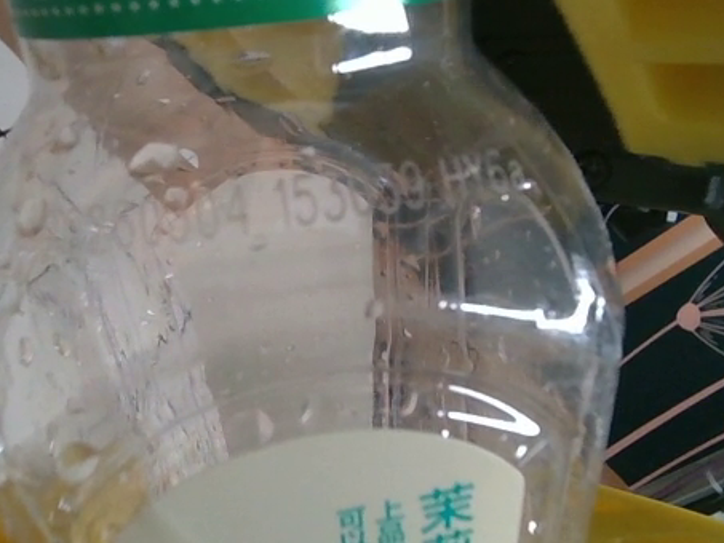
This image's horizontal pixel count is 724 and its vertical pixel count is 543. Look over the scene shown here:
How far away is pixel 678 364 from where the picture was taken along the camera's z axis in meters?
0.649

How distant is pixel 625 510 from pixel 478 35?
7.6 centimetres

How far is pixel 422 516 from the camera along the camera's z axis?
52 millimetres

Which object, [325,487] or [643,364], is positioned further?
[643,364]

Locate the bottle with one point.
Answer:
(294, 281)

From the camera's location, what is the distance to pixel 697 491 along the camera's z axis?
663 mm

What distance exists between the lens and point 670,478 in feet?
2.290

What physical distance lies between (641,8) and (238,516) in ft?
0.169

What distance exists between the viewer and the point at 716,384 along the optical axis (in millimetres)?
651

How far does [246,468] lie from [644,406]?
70.7cm

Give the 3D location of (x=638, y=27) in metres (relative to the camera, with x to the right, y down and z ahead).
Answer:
(0.022, -0.020, 0.052)

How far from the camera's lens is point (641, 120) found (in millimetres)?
62

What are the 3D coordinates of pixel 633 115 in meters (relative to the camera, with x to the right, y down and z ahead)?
(0.026, -0.015, 0.063)

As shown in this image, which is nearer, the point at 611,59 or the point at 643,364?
the point at 611,59

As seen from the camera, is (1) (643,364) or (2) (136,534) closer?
(2) (136,534)

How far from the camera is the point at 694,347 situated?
638 millimetres

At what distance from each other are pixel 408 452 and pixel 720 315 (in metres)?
0.660

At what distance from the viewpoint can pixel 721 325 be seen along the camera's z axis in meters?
0.623
